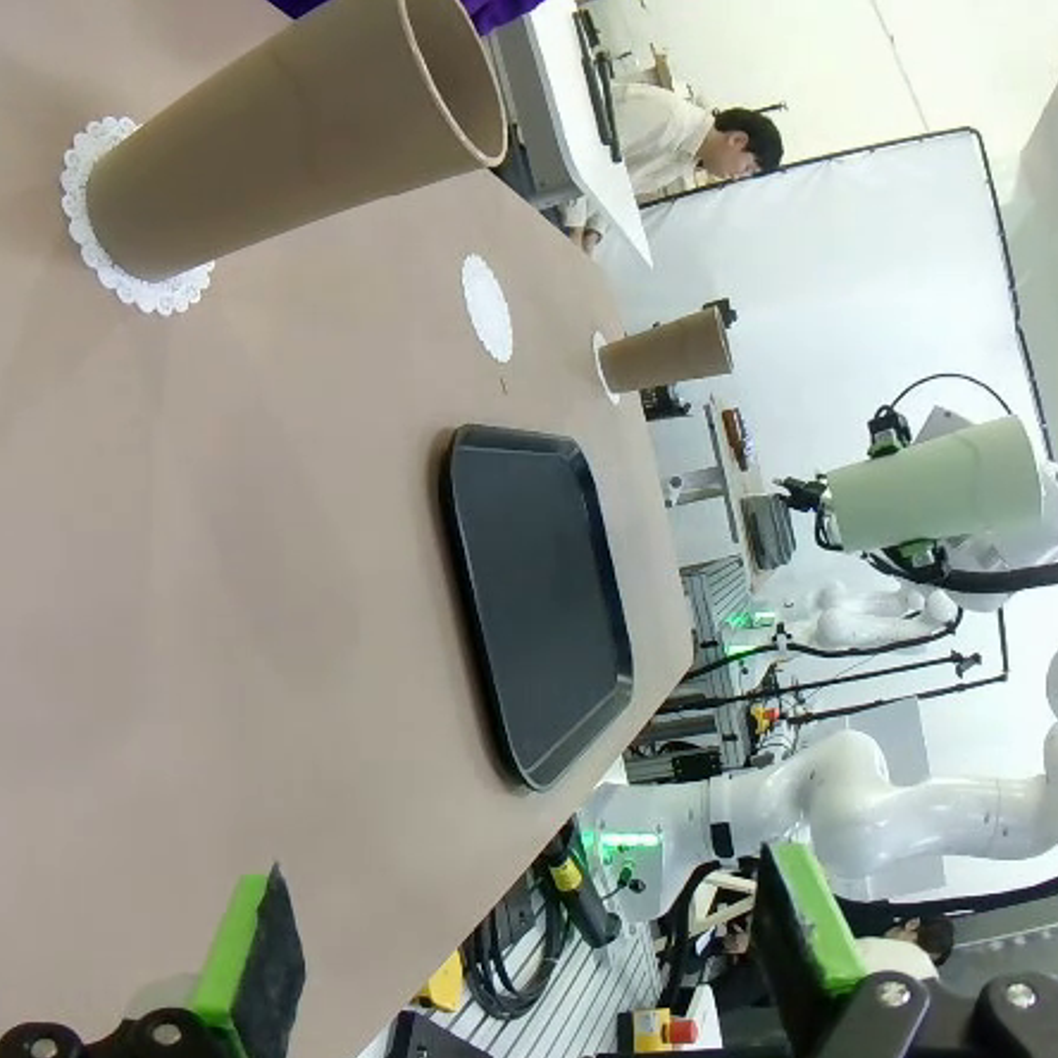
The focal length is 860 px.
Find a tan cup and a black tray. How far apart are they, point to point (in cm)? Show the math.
Tan cup: pixel (368, 103), depth ≈ 24.6 cm
Black tray: pixel (520, 496), depth ≈ 69.6 cm
Difference in the image plane ≈ 9.2 cm
Depth difference = 69.6 − 24.6 = 45.0 cm
Total distance = √(difference in the image plane² + depth difference²) = √(9.2² + 45.0²) = 45.9 cm
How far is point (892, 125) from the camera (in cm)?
349.7
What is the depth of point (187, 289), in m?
0.350
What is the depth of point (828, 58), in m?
3.500
